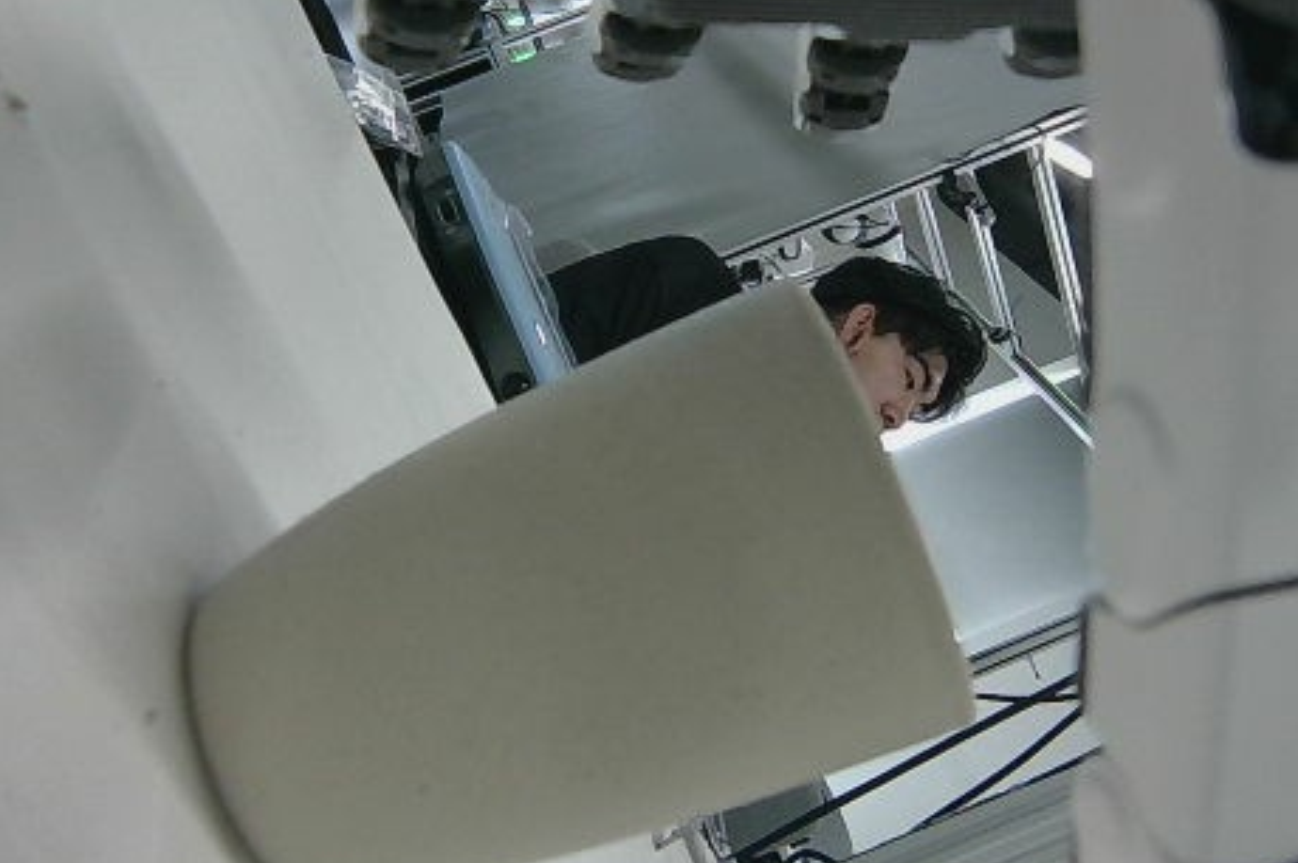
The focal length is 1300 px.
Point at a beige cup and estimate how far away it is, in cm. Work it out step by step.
Location: (639, 602)
Edges: (204, 752), (899, 492)
Size in pixels = sqrt((899 - 204)^2 + (752 - 492)^2) = 742 px
Real size ≈ 10.9 cm
Distance = focal length * real size / size in pixels = 1300 * 10.9 / 742 = 19.1 cm
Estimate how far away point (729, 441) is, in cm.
18.4
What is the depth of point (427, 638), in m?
0.185
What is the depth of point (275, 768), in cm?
18.9
